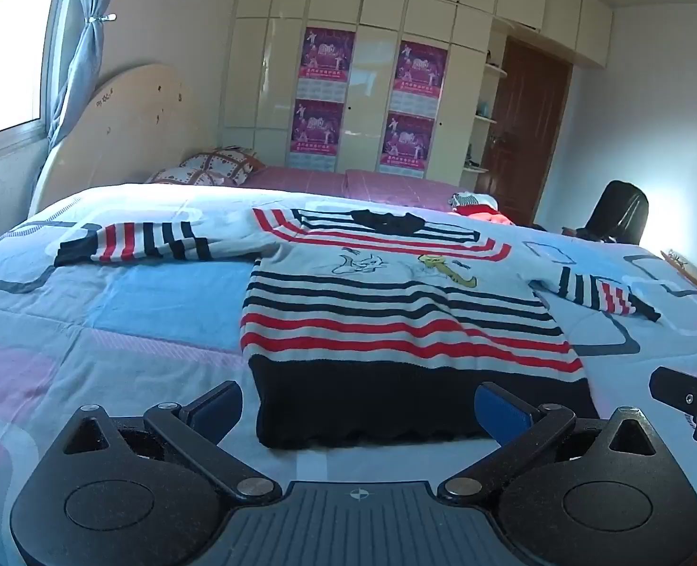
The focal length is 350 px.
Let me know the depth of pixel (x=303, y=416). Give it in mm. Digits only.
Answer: 276
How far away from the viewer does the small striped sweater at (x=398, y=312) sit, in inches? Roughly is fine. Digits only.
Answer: 17
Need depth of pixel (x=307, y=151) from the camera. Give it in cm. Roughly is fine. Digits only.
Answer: 276
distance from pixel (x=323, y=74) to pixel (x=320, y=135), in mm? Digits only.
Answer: 518
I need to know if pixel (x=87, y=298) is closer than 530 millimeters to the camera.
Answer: yes
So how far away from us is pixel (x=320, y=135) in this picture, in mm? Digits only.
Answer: 2704
